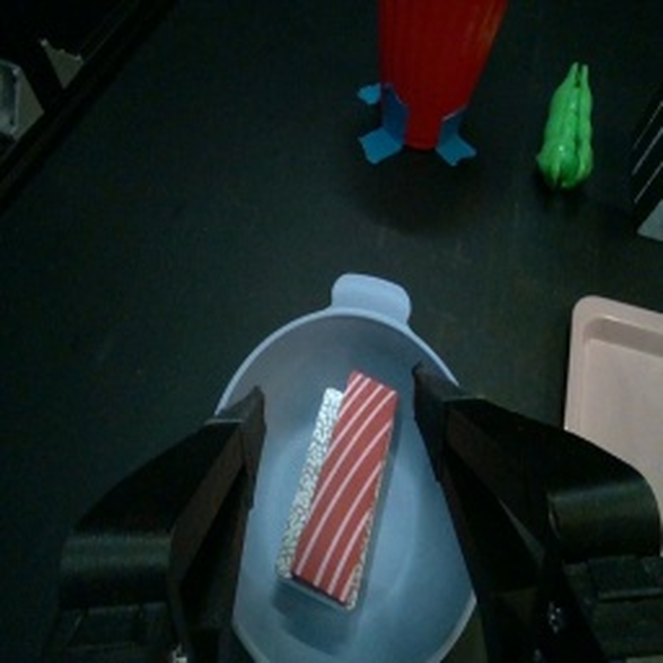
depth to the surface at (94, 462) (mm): 239
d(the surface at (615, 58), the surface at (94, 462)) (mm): 511
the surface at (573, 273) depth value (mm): 291
